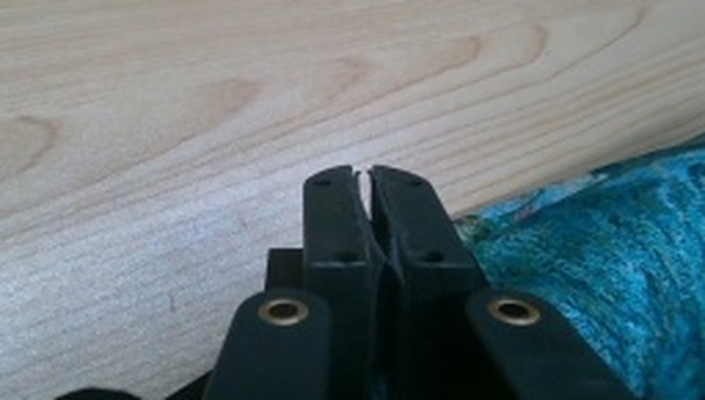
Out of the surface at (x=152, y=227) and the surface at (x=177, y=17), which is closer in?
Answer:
the surface at (x=152, y=227)
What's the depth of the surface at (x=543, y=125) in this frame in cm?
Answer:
approximately 18.9cm
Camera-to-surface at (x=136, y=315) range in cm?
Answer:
approximately 11.3cm
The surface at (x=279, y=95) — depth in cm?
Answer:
approximately 15.5cm
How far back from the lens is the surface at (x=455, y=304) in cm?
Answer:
approximately 7.7cm
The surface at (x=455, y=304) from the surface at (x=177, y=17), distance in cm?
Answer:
approximately 11.5cm
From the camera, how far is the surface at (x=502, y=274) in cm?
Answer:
approximately 10.3cm
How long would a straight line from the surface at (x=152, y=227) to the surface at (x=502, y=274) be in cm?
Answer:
approximately 7.0cm
